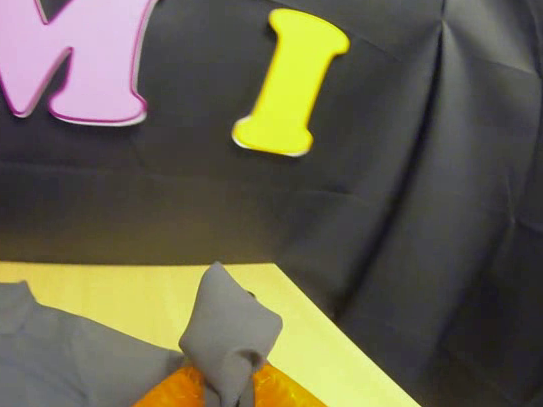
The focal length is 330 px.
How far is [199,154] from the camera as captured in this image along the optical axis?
0.544 meters

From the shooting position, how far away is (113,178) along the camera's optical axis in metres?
0.498

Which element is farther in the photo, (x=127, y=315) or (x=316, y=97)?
(x=316, y=97)

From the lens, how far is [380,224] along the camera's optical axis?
760 mm

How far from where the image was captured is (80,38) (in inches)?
13.76

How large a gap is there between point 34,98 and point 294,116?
17.64 inches

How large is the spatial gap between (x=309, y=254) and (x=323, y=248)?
0.126 feet

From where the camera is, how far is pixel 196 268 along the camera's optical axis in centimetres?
65.4

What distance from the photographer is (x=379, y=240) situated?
769 millimetres

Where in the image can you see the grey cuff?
[230, 330]

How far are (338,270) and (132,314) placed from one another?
52.2cm

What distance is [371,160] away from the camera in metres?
0.709

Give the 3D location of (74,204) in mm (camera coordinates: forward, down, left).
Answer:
(490, -3, 346)

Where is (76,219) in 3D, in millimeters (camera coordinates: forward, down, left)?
(507, 29, 354)

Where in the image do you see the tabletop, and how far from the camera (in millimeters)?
(366, 395), 350 millimeters

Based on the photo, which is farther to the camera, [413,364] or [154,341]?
[413,364]

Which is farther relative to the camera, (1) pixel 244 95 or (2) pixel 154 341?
(1) pixel 244 95

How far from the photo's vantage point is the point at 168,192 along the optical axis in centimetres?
55.8

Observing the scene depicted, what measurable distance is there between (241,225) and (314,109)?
306 millimetres
